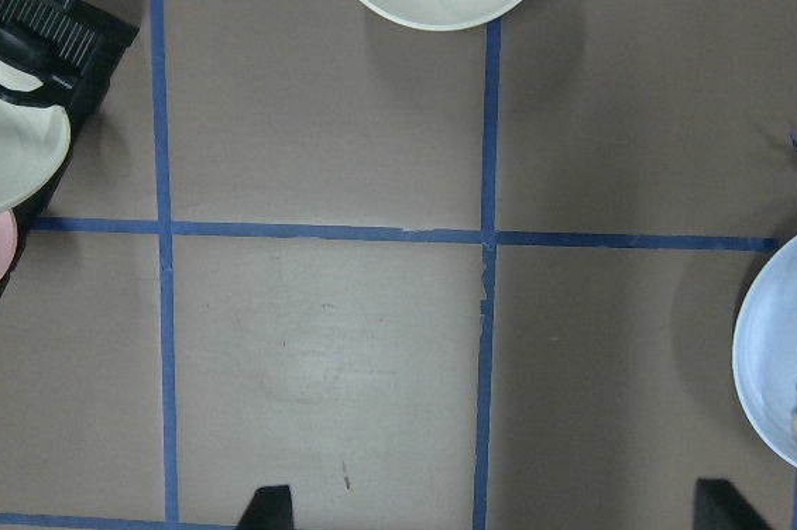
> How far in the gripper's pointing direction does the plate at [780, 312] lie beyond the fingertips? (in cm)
Approximately 31.0 centimeters.
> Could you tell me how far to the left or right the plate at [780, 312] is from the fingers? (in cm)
Best guess: 23.0 centimeters to the right.
